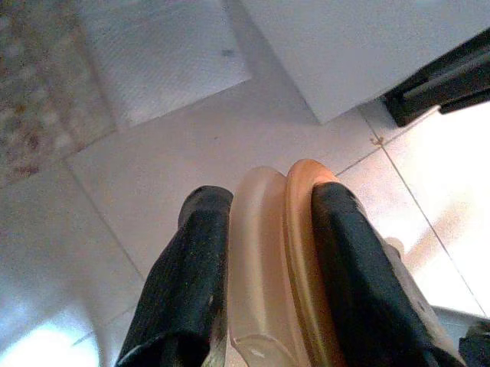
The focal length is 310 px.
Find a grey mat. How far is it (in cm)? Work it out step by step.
Location: (161, 54)
Endpoints: (97, 68), (228, 19)
Size in pixels = sqrt((228 - 97)**2 + (68 - 19)**2) = 140 px
Physical size ~ 29.3 cm
Depth = focal length * physical size / size in pixels = 310 * 29.3 / 140 = 64.9 cm
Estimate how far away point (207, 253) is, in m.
0.07
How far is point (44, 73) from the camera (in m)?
0.63
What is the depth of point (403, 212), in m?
0.70
